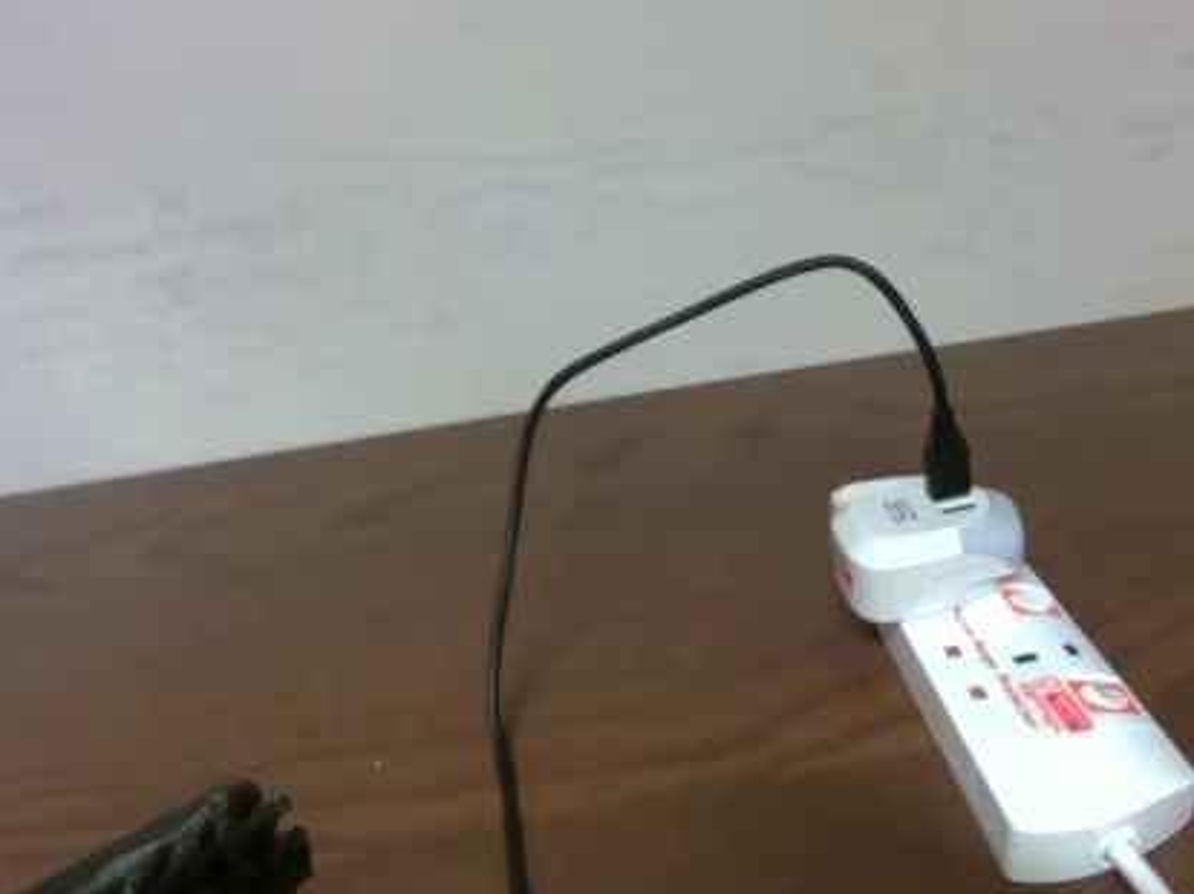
Question: Tell me if the white plug block at (1065, 762) is wider than 1 inch. (yes/no)
Answer: yes

